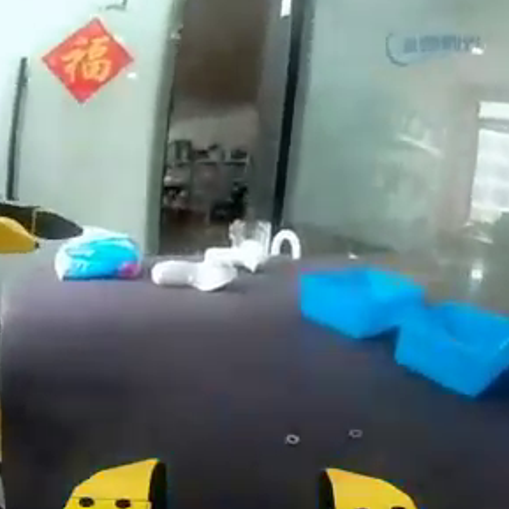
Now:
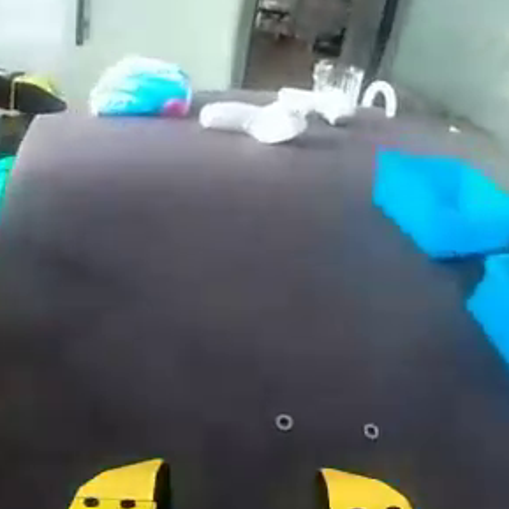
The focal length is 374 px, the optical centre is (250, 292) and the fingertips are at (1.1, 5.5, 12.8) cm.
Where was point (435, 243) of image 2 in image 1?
[358, 327]
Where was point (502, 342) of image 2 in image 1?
[430, 370]
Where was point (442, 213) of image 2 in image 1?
[359, 302]
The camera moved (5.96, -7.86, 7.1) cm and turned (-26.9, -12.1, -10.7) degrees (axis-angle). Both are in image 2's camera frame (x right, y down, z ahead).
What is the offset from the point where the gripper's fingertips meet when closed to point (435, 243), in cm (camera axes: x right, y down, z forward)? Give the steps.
Match in image 1: (358, 327)
Lens distortion: too large to triangulate
Estimated depth ≈ 31.7 cm
Right of the camera ≈ 17.3 cm
Down from the camera ≈ -4.6 cm
Offset = (right, down, depth) - fingertips = (17.3, -4.6, 31.7) - (1.1, 5.5, 12.8) = (16.2, -10.1, 18.9) cm
Is that point where the fingertips would close? no
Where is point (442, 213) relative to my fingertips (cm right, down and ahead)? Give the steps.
Match in image 1: (359, 302)
Lens distortion: too large to triangulate
Estimated depth ≈ 30.0 cm
Right of the camera ≈ 17.3 cm
Down from the camera ≈ -7.1 cm
Offset = (right, down, depth) - fingertips = (17.3, -7.1, 30.0) - (1.1, 5.5, 12.8) = (16.2, -12.6, 17.2) cm
Is that point where the fingertips would close? no
